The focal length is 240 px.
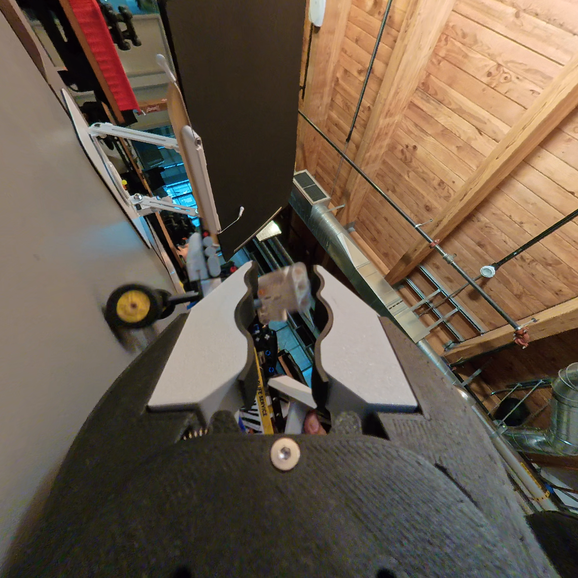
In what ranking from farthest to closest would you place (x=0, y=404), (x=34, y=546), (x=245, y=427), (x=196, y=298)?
(x=245, y=427)
(x=196, y=298)
(x=0, y=404)
(x=34, y=546)

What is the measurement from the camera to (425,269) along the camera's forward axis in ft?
10.746

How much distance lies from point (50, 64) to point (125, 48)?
1688 millimetres

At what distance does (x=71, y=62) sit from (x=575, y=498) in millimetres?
4694

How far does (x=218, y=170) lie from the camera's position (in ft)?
1.433

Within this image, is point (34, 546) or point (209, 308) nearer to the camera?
point (34, 546)

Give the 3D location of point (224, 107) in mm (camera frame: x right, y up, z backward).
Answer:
(-101, 283, -377)

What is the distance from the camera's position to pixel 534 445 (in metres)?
2.081

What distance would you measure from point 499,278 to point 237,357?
3.302 meters

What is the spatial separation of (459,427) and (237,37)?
48.3cm

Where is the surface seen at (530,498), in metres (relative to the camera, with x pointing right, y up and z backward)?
(2.059, -1.787, -2.067)

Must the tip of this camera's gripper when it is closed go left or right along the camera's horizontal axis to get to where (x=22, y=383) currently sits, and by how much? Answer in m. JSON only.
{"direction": "left", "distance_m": 0.081}

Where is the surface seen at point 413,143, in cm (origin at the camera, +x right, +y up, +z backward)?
(139.3, 162.2, -270.7)

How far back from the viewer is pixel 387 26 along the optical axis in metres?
2.450

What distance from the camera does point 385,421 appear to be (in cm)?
6.0

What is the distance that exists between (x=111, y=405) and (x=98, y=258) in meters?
0.167

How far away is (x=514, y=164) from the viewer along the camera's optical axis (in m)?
1.978

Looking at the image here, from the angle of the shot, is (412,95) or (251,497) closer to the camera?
(251,497)

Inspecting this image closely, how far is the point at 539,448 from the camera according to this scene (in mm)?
2042

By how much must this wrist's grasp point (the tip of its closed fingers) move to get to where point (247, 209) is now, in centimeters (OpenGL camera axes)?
(-10.0, 17.8, -43.4)

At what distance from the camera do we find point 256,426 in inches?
9.62

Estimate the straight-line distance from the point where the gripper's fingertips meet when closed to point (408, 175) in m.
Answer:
3.394

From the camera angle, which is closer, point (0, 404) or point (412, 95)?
point (0, 404)

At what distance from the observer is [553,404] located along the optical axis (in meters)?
1.859

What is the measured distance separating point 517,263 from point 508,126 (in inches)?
47.30

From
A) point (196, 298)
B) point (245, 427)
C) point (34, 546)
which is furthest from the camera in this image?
point (245, 427)

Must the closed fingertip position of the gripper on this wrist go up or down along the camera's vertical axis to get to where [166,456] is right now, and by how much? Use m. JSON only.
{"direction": "down", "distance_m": 0.049}
